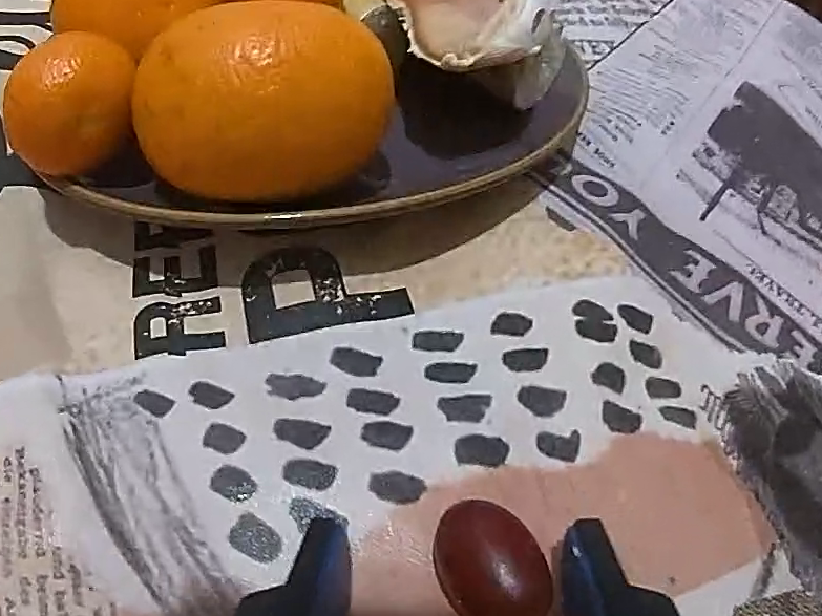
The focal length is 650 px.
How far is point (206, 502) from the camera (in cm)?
12.7
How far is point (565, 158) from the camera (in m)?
0.204
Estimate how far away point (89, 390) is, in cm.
13.6
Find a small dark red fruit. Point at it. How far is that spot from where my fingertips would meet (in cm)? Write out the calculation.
Where the fingertips would meet: pixel (458, 542), depth ~ 13.1 cm
Small dark red fruit: pixel (488, 560), depth ~ 11.7 cm
Ahead = object depth - fingertip depth = 11.7 - 13.1 = -1.4 cm
Right of the fingertips ~ 0.6 cm
Down from the fingertips ~ 0.0 cm
Distance = sqrt(ahead**2 + right**2 + down**2) = sqrt((-1.4)**2 + 0.6**2 + 0.0**2) = 1.5 cm
